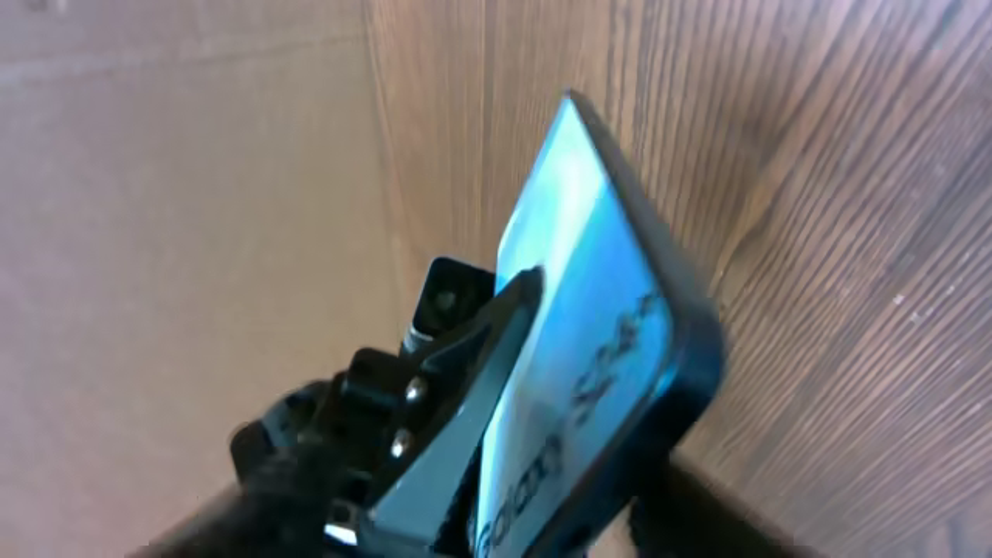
Distance from the end of the fingers to the phone, please. Reply in plain English. Looks like 1.3 inches.
